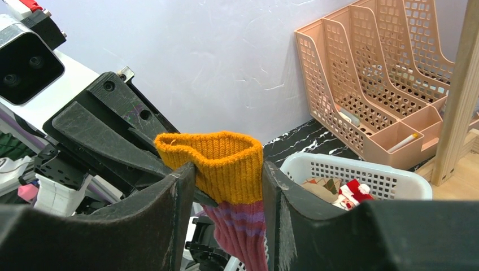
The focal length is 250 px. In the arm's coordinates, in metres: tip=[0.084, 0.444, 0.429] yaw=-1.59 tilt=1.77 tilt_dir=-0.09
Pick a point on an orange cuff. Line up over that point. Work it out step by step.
Orange cuff: at (217, 158)
Going straight down, the gripper lands at: (227, 166)
Offset right in the picture ~ -0.003 m
Offset up in the picture ~ 0.002 m
Picture right, in the arm's axes = (cos(yaw), sin(yaw)) = (cos(-1.59), sin(-1.59)) = (-0.019, -1.000)
Picture up, in the arm's axes = (-sin(yaw), cos(yaw)) = (1.000, -0.019)
Move = offset right * picture right + offset up * picture up = -0.003 * (-0.019, -1.000) + 0.002 * (1.000, -0.019) = (0.002, 0.003) m
Target = tip + move = (0.084, 0.444) + (0.002, 0.003) = (0.086, 0.447) m
Distance to move = sqrt(0.002**2 + 0.003**2) = 0.004 m
Lined up to begin with (within 0.02 m)? 0.004 < 0.02, so yes
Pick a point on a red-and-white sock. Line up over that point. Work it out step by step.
Red-and-white sock: at (354, 190)
Going straight down, the gripper lands at: (227, 166)
Offset right in the picture ~ 0.132 m
Offset up in the picture ~ 0.201 m (as if seen from straight overhead; perspective puts the point's pixel below the landing spot)
Picture right, in the arm's axes = (cos(yaw), sin(yaw)) = (cos(-1.59), sin(-1.59)) = (-0.019, -1.000)
Picture up, in the arm's axes = (-sin(yaw), cos(yaw)) = (1.000, -0.019)
Move = offset right * picture right + offset up * picture up = 0.132 * (-0.019, -1.000) + 0.201 * (1.000, -0.019) = (0.198, -0.136) m
Target = tip + move = (0.084, 0.444) + (0.198, -0.136) = (0.282, 0.308) m
Distance to move = sqrt(0.198**2 + (-0.136)**2) = 0.240 m
Lined up to begin with (within 0.02 m)? 0.240 >= 0.02, so no
